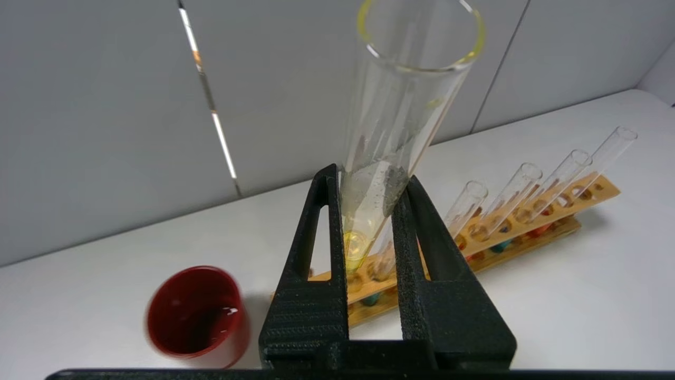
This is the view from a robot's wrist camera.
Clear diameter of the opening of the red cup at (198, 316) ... 7 cm
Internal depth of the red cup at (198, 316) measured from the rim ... 9 cm
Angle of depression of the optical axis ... 52 deg
